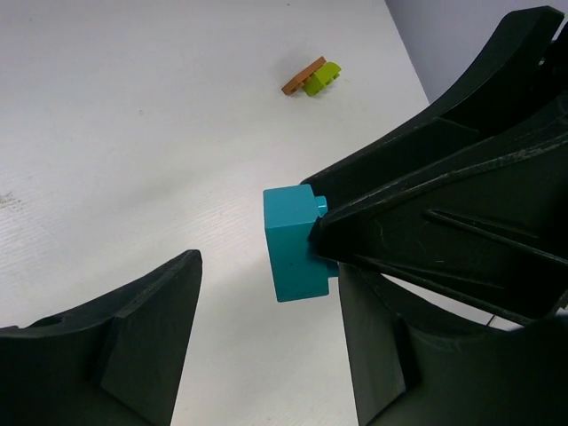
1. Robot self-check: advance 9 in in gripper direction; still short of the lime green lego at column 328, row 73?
Yes
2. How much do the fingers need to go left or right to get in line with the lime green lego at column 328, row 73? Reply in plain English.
To line the gripper up with the lime green lego at column 328, row 73, it needs to move 2.6 in right.
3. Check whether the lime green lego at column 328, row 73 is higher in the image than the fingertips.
Yes.
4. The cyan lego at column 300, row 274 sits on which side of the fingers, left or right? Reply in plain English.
The lateral correction needed for the cyan lego at column 300, row 274 is to the right.
